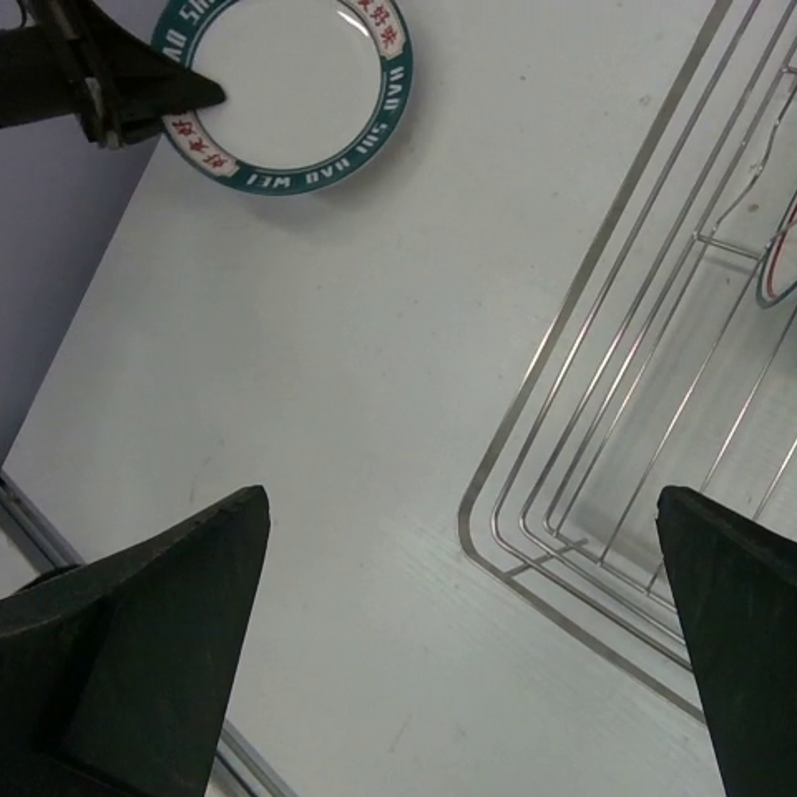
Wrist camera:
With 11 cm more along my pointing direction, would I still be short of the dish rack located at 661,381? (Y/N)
Y.

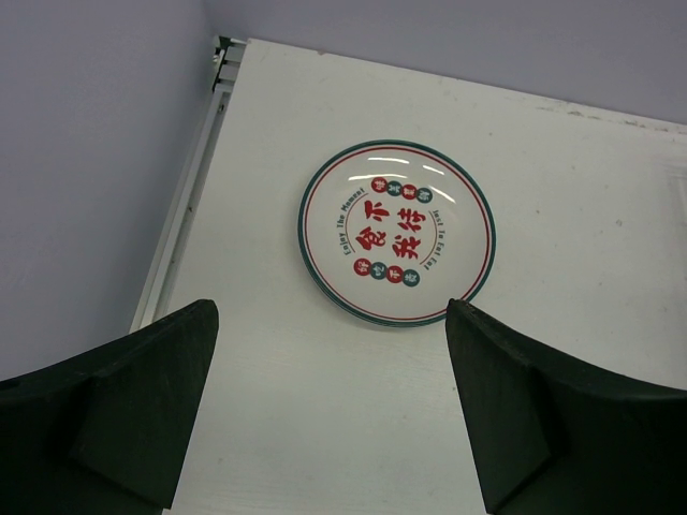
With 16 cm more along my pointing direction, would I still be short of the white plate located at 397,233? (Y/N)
Y.

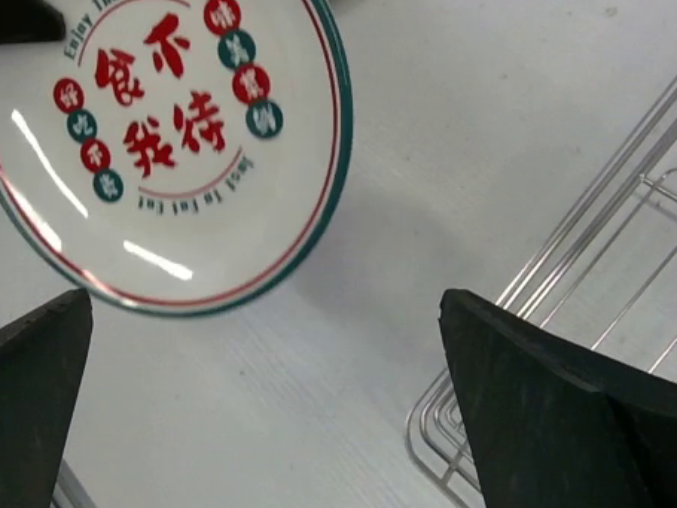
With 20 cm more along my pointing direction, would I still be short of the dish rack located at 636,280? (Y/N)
N.

